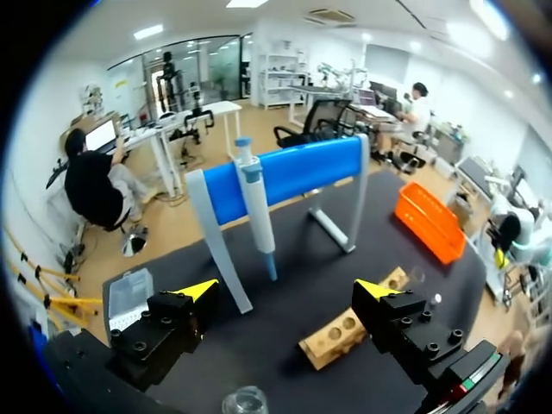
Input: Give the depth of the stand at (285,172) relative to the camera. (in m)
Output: about 0.233 metres
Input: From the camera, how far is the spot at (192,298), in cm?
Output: about 8.3 centimetres
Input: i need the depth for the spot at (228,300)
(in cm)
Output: about 34.0 centimetres
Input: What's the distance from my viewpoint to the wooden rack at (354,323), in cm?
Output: about 24.5 centimetres
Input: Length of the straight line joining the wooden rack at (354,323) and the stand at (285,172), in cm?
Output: about 25.6 centimetres
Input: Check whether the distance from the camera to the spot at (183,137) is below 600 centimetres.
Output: yep
